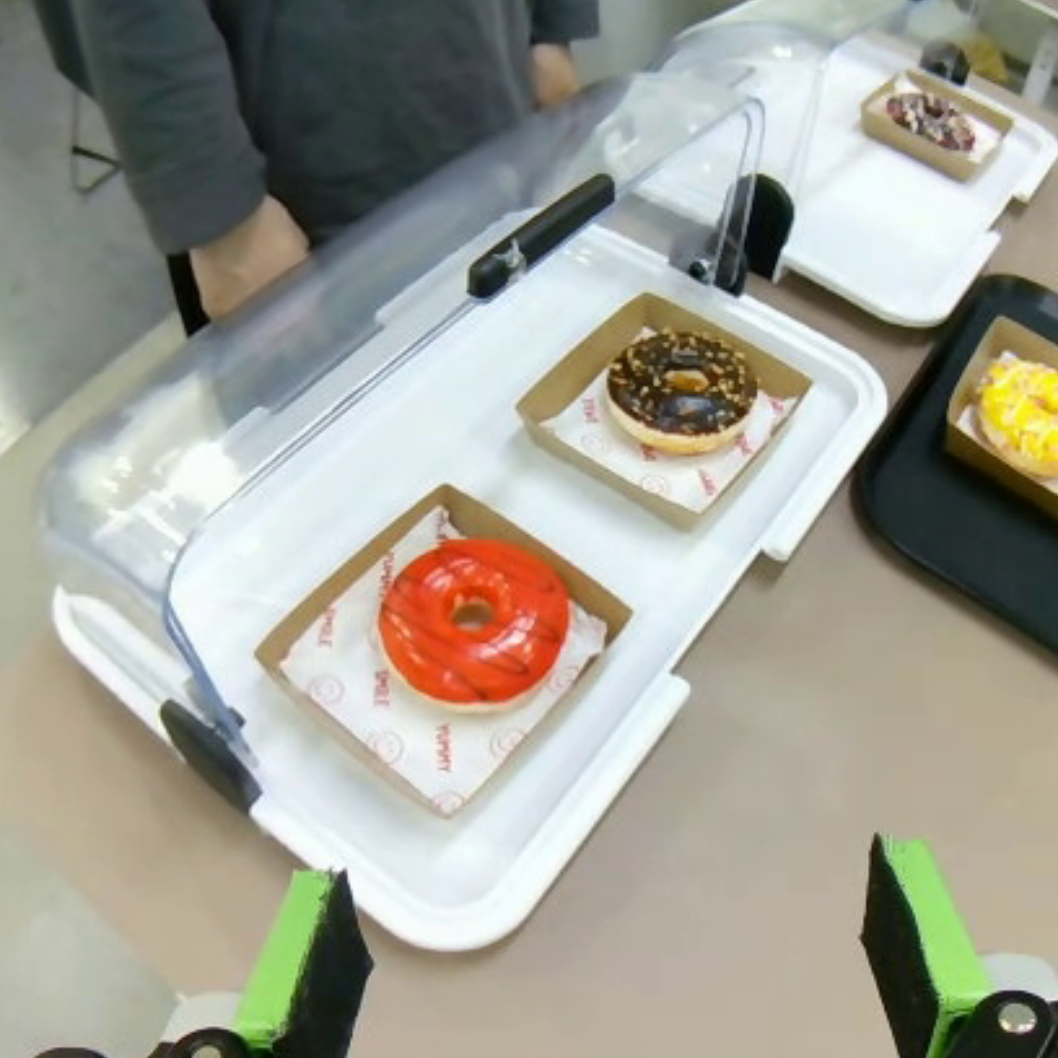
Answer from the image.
Query: Suppose a caption reads 'the chocolate donut located at (678, 387) appears on the right side of the red donut located at (475, 618)'. Is the caption correct?
Result: yes
Query: Suppose the red donut located at (475, 618) is moved to where the chocolate donut located at (678, 387) now sits. Which way does it go in the image, right or left?
Result: right
Query: Is there more horizontal room between the yellow donut located at (1041, 423) and the left edge of the photo than between it and the right edge?
Result: yes
